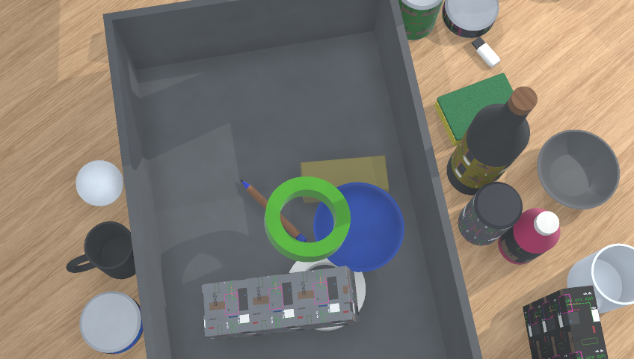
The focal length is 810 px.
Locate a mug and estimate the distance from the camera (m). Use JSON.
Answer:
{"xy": [607, 276], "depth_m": 1.187}

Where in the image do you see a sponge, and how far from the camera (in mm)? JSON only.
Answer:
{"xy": [469, 102], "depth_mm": 1226}

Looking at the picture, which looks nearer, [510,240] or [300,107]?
[510,240]

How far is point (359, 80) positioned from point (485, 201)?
0.979ft

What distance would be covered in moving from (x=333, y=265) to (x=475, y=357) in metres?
0.273

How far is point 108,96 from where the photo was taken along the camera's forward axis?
125.1 centimetres

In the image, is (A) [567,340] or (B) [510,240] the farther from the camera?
(B) [510,240]

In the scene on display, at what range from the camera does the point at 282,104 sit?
1.250 metres

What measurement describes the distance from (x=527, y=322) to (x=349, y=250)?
0.273 meters

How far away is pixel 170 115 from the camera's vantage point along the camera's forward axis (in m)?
1.241

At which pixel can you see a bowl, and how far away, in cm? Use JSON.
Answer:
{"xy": [578, 169], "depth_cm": 123.0}

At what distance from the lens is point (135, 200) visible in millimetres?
1033

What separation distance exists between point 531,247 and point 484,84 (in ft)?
0.909

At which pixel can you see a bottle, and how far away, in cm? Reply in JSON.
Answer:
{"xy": [492, 142], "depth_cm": 102.4}

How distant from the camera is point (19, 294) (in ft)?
3.827

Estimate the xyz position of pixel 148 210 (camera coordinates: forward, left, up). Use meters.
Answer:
(1.130, 0.234, -0.043)

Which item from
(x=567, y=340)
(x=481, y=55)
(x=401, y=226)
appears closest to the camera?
(x=567, y=340)

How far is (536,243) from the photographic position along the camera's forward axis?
3.556ft

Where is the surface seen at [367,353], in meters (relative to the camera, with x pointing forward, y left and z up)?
(1.151, -0.071, -0.246)

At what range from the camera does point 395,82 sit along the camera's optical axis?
1.178 m

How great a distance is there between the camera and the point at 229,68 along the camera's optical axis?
1264 mm
